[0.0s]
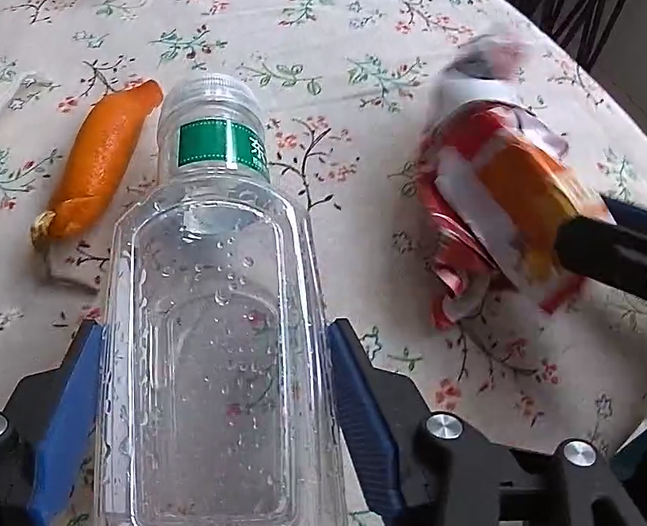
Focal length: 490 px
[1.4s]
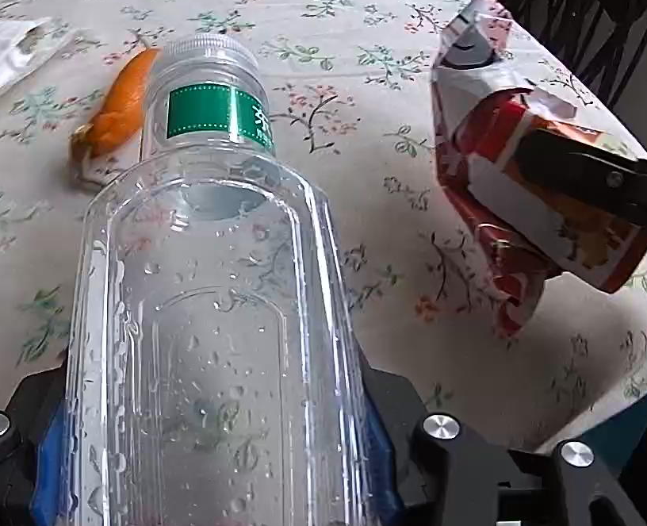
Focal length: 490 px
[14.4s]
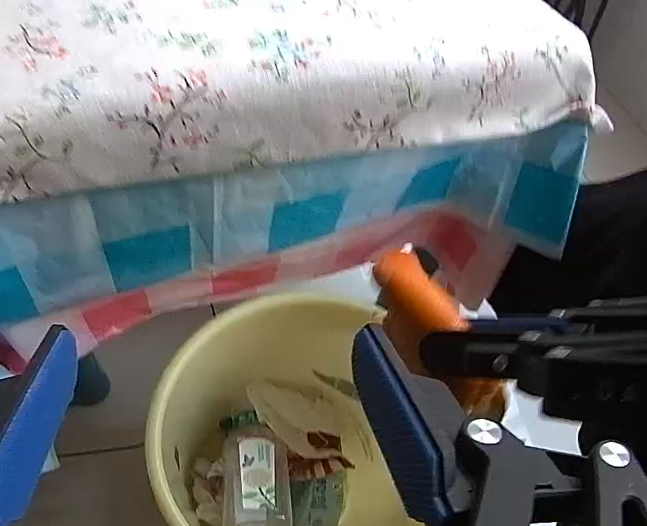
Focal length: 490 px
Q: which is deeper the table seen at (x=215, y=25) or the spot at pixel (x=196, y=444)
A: spot at pixel (x=196, y=444)
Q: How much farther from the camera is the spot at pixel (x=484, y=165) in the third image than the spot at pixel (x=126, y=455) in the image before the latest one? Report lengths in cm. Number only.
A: 30.9
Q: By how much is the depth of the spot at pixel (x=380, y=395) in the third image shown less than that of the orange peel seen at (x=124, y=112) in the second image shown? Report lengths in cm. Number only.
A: 8.7
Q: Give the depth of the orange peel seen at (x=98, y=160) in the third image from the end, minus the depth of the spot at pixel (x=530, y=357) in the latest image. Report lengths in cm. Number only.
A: 3.9
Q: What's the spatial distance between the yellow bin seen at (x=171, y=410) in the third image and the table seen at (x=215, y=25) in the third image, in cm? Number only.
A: 25.1
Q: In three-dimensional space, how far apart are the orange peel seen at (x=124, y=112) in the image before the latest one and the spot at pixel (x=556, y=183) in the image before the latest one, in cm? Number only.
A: 17.5
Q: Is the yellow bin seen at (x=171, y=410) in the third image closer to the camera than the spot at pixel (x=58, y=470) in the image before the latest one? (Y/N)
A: N.
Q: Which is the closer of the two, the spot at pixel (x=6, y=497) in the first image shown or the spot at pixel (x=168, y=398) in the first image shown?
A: spot at pixel (x=6, y=497) in the first image shown
